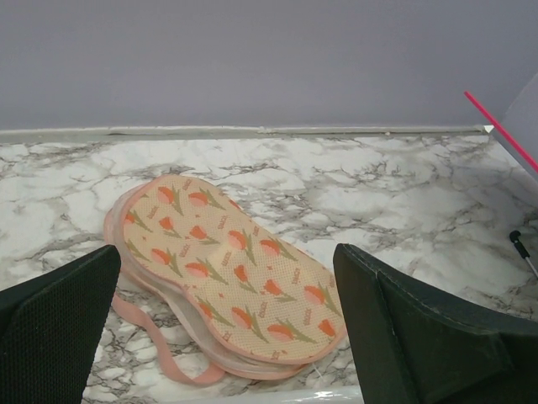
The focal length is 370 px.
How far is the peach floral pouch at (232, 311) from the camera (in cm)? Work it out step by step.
True span ≈ 29.0 cm
Opposite edges: (106, 218), (305, 365)
Span in pixels = √((305 − 106)² + (365 − 218)²) = 247 px
Distance = focal length × true span ÷ span in pixels = 370 × 29.0 ÷ 247 = 43.4 cm
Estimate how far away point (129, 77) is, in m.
0.56
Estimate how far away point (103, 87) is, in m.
0.57
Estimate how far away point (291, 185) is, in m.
0.59
